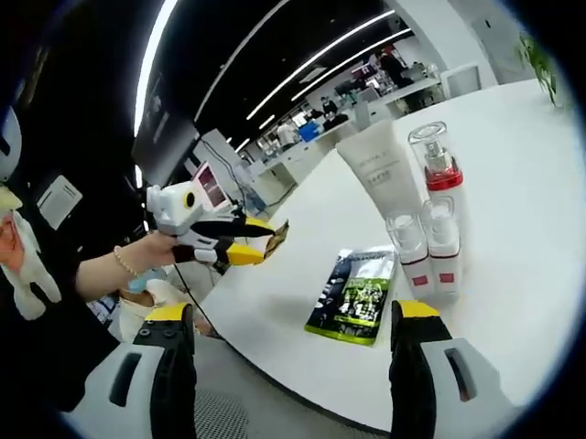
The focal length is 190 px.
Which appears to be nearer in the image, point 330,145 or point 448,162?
point 448,162

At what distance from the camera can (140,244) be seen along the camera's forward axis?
261mm

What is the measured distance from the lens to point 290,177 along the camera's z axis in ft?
13.527

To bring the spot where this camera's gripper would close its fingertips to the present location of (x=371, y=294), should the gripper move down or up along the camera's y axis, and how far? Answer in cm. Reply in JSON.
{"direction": "down", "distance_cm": 4.4}

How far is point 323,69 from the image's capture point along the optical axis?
4091 mm

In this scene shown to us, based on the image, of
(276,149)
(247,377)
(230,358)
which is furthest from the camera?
(276,149)

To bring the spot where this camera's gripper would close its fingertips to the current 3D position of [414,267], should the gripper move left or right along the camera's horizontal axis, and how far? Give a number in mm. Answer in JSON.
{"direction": "right", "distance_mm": 97}

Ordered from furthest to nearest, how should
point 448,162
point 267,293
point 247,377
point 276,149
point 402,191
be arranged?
point 276,149
point 267,293
point 247,377
point 402,191
point 448,162

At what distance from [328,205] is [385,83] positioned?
16.063 ft

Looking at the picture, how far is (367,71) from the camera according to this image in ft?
11.647

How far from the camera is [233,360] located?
0.908 ft

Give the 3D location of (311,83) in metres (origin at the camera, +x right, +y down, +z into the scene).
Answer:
(0.586, -3.809, 4.421)

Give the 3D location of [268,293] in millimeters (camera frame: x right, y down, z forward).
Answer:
(-48, 158, 397)

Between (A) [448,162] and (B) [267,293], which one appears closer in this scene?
(A) [448,162]

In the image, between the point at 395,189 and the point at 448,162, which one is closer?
the point at 448,162

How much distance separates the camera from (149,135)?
0.675m

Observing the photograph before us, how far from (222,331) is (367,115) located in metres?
2.226

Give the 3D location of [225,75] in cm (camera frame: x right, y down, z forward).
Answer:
(-126.5, -281.7, 284.2)

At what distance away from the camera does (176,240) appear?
0.871 feet

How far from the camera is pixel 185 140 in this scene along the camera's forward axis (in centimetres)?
61.4

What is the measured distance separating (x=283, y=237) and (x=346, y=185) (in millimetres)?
398

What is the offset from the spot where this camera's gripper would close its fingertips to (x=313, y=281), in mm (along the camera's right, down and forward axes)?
(30, 56, 211)

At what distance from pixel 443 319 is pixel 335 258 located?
0.231 metres

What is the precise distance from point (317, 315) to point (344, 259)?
0.113 meters

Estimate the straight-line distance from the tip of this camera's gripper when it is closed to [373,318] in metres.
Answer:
0.132

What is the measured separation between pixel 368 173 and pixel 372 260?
16.3 cm

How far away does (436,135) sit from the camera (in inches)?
4.33
